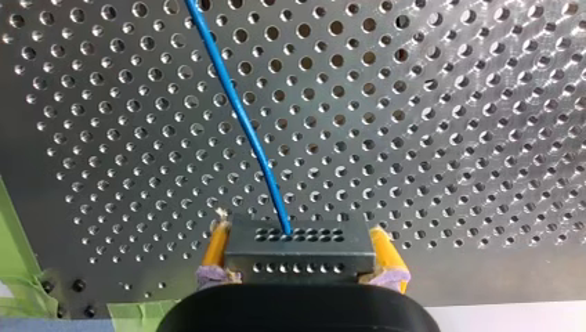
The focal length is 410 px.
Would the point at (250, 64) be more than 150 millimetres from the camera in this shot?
yep
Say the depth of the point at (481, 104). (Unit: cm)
approximately 27.9 centimetres
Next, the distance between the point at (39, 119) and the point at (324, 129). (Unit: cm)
approximately 20.0 centimetres
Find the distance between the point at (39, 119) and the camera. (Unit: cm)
approximately 29.4 centimetres
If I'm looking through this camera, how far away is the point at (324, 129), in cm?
approximately 29.0 centimetres
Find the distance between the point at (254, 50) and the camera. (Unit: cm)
approximately 27.0 centimetres
